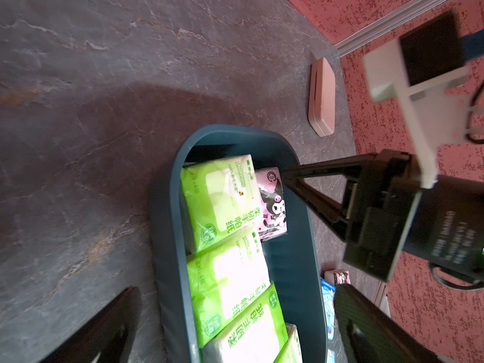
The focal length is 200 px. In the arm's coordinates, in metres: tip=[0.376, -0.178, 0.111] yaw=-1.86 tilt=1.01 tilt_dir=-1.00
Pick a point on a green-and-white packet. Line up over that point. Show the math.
Green-and-white packet: pixel (227, 270)
Where the gripper would land: (188, 280)
Offset right in the picture ≈ 0.030 m
Offset up in the picture ≈ 0.002 m
Picture right, in the arm's axes = (cos(yaw), sin(yaw)) = (cos(-1.86), sin(-1.86)) = (-0.285, -0.958)
Picture up, in the arm's axes = (-sin(yaw), cos(yaw)) = (0.958, -0.285)
Move = offset right * picture right + offset up * picture up = 0.030 * (-0.285, -0.958) + 0.002 * (0.958, -0.285) = (-0.007, -0.029) m
New position = tip + move = (0.376, -0.178) + (-0.007, -0.029) = (0.369, -0.207) m
Distance to move = sqrt((-0.007)^2 + (-0.029)^2) = 0.030 m
Lined up before the move (within 0.02 m)? 0.030 >= 0.02, so no
